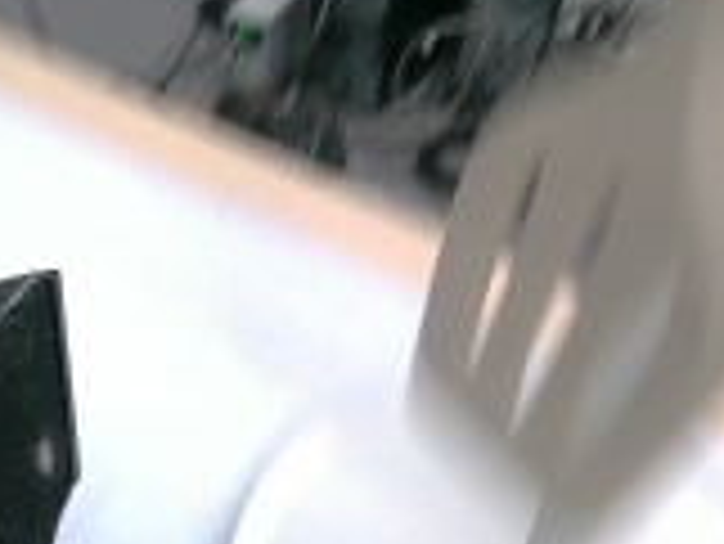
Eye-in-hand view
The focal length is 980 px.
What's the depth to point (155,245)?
Around 0.457 m.
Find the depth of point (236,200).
Around 0.498 m.
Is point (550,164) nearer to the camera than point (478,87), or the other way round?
Point (550,164).
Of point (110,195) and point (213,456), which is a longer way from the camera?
Point (110,195).
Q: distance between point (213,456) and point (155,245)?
Around 0.129 m.
